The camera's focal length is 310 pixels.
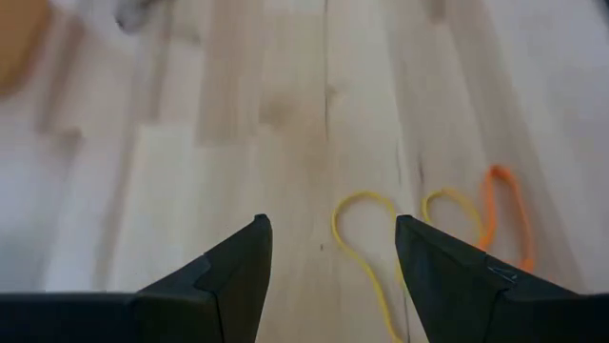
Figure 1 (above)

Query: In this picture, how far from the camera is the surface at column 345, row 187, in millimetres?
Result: 182
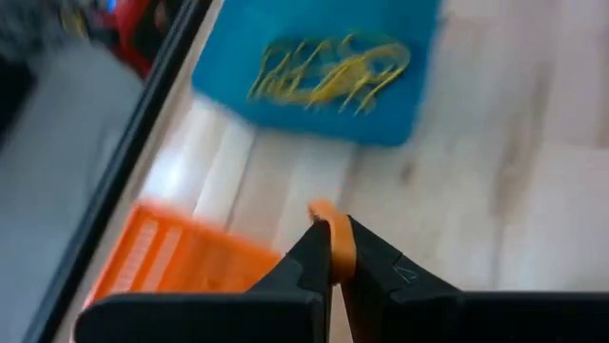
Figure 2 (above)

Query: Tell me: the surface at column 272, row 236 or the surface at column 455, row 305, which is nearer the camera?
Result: surface at column 455, row 305
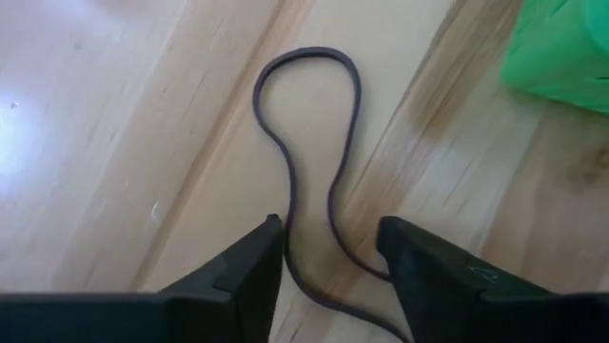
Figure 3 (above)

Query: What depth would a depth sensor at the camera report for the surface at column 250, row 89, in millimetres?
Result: 108
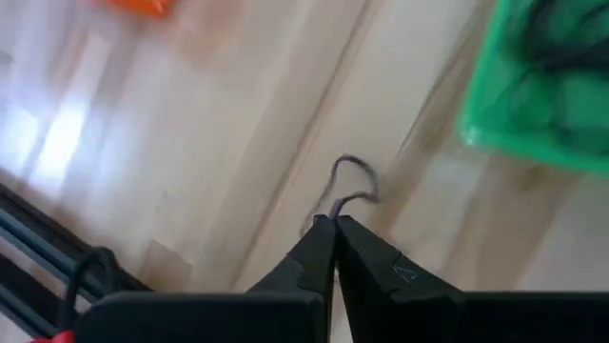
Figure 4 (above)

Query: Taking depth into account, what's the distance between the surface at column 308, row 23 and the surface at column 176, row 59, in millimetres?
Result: 96
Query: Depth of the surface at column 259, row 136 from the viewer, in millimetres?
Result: 200
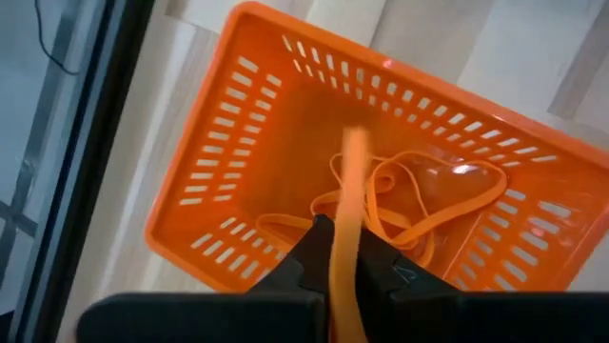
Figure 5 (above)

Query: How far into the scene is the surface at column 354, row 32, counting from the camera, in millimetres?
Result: 165
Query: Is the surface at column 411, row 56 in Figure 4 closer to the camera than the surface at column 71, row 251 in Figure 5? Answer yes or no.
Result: Yes
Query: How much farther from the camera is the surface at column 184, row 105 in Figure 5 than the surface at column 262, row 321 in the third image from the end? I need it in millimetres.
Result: 115
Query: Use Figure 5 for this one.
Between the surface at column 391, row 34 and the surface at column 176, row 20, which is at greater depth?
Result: surface at column 176, row 20
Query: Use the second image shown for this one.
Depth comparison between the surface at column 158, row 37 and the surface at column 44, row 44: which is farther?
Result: surface at column 44, row 44
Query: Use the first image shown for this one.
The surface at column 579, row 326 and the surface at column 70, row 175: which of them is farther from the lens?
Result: surface at column 70, row 175
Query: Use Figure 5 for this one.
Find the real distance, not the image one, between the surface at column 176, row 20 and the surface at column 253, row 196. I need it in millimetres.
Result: 118
